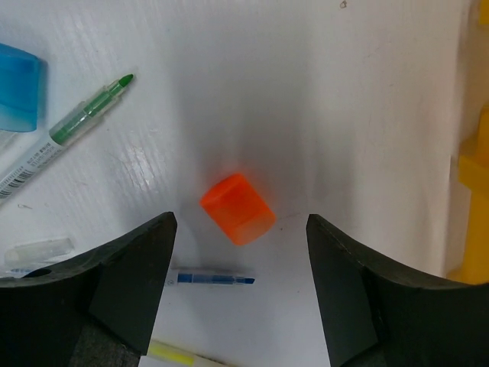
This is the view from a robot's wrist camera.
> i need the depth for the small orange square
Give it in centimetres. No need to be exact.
15 cm
